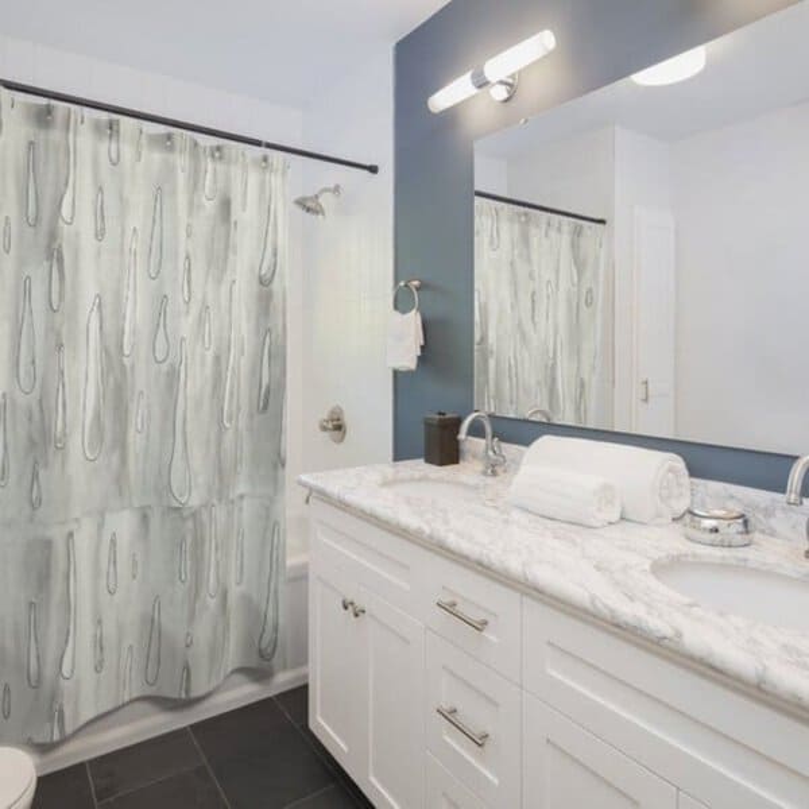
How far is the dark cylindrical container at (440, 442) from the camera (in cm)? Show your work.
Opposite edges: (442, 411), (442, 466)
True span ~ 17.5 cm
Span in pixels = 466 - 411 = 55 px
Focal length ~ 580 px
Depth = focal length * true span / span in pixels = 580 * 17.5 / 55 = 184.5 cm
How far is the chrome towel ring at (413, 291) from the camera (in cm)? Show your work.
Opposite edges: (412, 278), (412, 310)
True span ~ 11.3 cm
Span in pixels = 310 - 278 = 32 px
Depth = focal length * true span / span in pixels = 580 * 11.3 / 32 = 204.8 cm
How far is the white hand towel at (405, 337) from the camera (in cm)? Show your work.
Opposite edges: (411, 309), (409, 371)
True span ~ 21.1 cm
Span in pixels = sqrt((411 - 409)**2 + (371 - 309)**2) = 62 px
Depth = focal length * true span / span in pixels = 580 * 21.1 / 62 = 197.4 cm
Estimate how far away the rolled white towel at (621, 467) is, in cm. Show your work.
Opposite edges: (520, 462), (691, 495)
True span ~ 37.5 cm
Span in pixels = sqrt((691 - 520)**2 + (495 - 462)**2) = 174 px
Depth = focal length * true span / span in pixels = 580 * 37.5 / 174 = 125.0 cm
